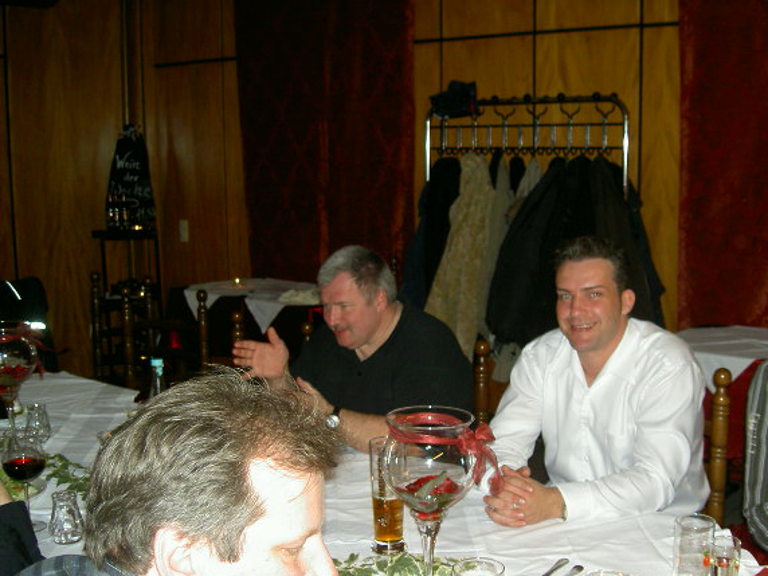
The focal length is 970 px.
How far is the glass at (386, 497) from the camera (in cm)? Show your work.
Edges: (385, 437), (389, 555)
Actual size ~ 22.7 cm
Apparent size = sqrt((389 - 385)**2 + (555 - 437)**2) = 118 px
Depth = focal length * actual size / apparent size = 970 * 22.7 / 118 = 186.6 cm
